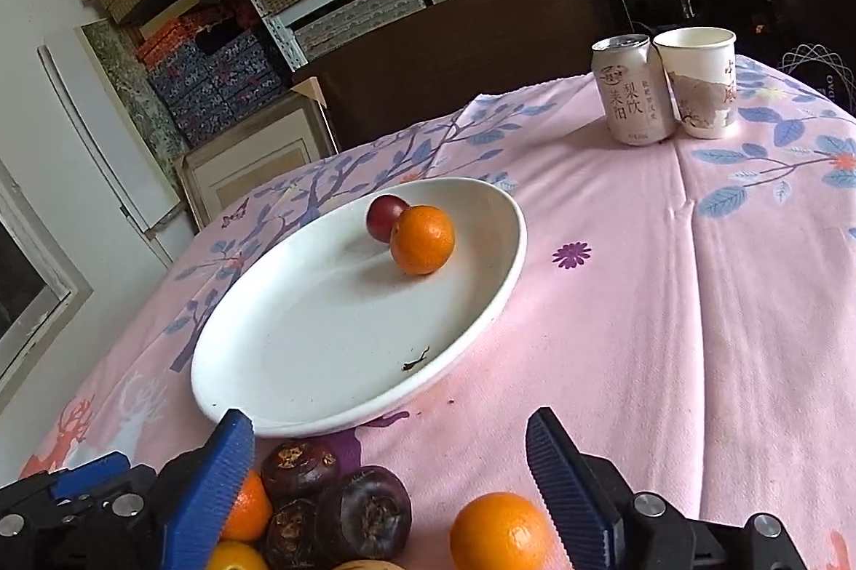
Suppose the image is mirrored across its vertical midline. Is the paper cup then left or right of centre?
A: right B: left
B
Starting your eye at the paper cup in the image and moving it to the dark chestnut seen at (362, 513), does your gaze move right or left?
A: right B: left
B
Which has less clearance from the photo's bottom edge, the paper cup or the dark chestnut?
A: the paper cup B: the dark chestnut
B
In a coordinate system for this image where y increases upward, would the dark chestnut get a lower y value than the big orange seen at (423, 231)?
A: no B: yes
B
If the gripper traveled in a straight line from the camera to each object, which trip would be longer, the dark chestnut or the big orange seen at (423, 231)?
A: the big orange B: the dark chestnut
A
